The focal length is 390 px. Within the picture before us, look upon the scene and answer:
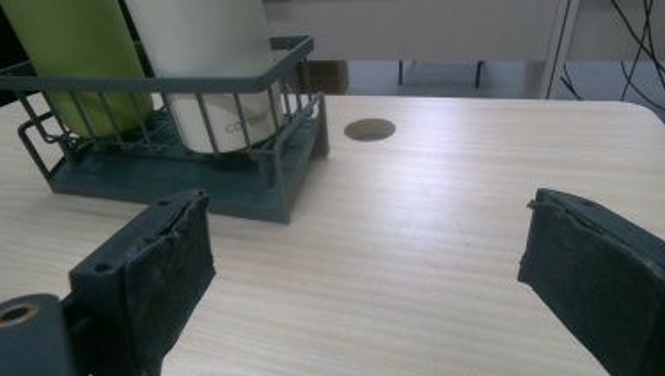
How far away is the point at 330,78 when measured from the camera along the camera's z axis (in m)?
2.022

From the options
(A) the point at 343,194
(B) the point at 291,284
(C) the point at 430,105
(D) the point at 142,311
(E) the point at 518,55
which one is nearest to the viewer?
(D) the point at 142,311

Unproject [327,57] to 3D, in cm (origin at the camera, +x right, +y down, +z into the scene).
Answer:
(-2.2, -54.8, 161.0)

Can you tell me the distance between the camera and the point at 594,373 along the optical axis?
0.546 feet

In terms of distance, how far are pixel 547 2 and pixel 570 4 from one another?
69 mm

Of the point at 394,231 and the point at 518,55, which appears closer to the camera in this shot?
the point at 394,231

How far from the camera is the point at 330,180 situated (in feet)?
1.018

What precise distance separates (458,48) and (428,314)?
142.7 centimetres

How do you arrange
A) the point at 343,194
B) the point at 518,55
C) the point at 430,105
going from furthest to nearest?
the point at 518,55 > the point at 430,105 > the point at 343,194

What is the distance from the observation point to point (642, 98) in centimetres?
152.4

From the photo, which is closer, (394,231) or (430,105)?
(394,231)

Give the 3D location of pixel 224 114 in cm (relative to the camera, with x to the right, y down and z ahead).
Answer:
(-6.9, -4.7, 24.4)

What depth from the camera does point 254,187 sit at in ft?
0.909

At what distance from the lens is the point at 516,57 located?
139.4 cm

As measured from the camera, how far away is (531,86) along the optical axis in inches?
62.89

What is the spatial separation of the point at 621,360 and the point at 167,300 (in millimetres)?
85

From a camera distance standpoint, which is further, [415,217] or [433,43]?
[433,43]

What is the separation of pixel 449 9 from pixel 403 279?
4.520 ft

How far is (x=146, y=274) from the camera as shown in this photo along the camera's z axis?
0.217 feet

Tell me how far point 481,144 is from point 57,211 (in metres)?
0.357

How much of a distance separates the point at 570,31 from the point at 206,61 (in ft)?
4.749

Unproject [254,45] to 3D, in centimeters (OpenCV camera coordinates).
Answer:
(-4.9, -8.9, 23.9)

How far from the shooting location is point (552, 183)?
279mm
